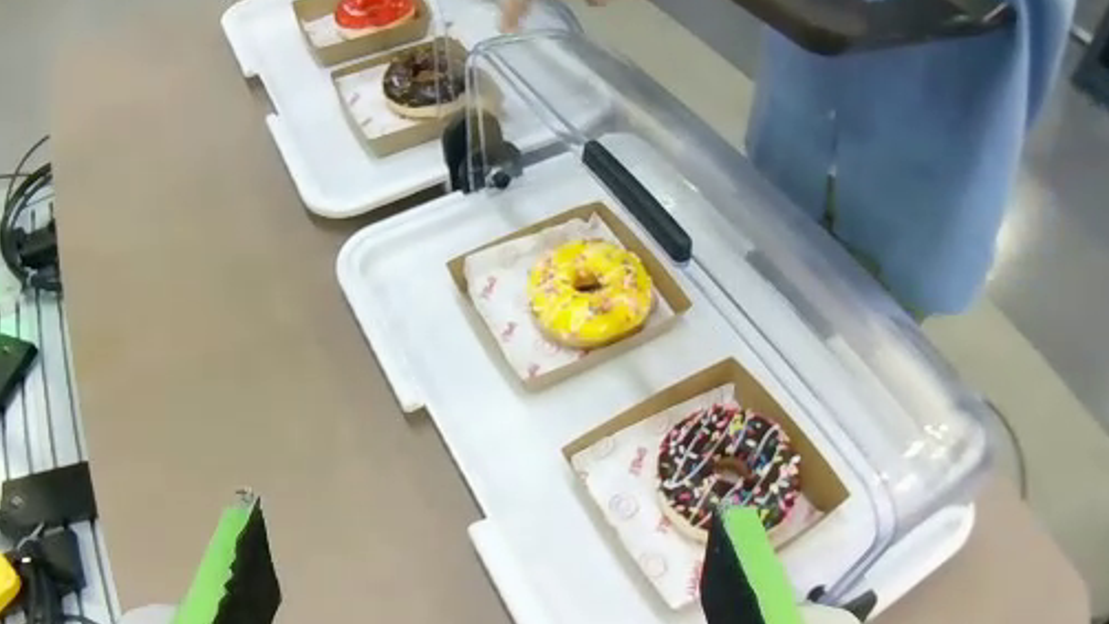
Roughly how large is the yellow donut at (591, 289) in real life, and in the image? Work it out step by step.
Actual span ≈ 9.1 cm
Edges: (536, 319), (642, 266)
Span in pixels = √((642 − 536)² + (319 − 266)²) = 119 px
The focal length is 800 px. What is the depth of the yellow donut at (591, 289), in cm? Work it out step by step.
Distance = focal length × actual span / span in pixels = 800 × 9.1 / 119 = 61.2 cm
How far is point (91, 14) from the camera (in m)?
2.87
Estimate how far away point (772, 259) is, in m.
0.40
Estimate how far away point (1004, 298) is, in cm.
159.0
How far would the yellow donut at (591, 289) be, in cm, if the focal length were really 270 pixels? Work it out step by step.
Distance = focal length × actual span / span in pixels = 270 × 9.1 / 119 = 20.6 cm
